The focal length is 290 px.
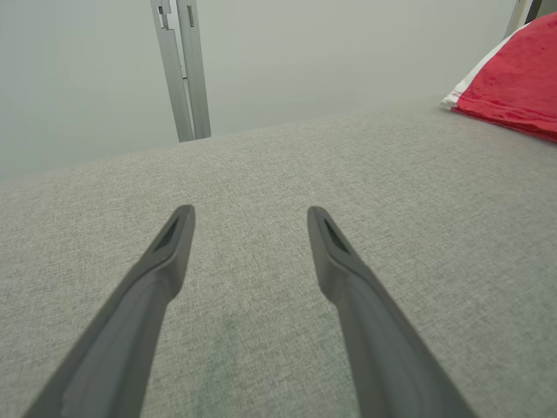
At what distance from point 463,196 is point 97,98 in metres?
0.599

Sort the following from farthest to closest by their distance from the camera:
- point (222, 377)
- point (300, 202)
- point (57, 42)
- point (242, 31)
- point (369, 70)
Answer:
point (369, 70) > point (242, 31) > point (57, 42) > point (300, 202) > point (222, 377)

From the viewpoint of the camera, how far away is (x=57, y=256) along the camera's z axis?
0.166 m

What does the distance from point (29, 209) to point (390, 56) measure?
0.845m

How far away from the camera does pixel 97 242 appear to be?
0.177m

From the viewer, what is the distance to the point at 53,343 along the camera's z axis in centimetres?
12.4

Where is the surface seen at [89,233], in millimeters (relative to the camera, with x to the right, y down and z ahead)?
(-133, 18, 184)

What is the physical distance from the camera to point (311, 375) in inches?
4.92

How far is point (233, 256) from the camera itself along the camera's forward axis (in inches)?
6.78

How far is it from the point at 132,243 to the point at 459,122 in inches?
15.20

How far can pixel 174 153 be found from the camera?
298 millimetres

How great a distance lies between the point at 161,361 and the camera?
123mm

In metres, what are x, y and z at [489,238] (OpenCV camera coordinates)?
(0.133, 0.019, 0.195)

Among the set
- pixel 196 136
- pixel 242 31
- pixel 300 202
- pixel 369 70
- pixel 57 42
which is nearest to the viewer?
pixel 300 202

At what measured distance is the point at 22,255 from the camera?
166 millimetres

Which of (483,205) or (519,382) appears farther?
(483,205)

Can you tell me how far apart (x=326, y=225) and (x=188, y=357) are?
0.285 feet

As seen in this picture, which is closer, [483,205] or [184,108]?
[483,205]

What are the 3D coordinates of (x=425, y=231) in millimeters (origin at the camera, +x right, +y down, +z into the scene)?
(95, 14, 197)

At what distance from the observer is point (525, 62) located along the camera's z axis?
1.259 ft

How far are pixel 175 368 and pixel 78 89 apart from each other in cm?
57.1

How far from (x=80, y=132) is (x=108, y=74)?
0.133m
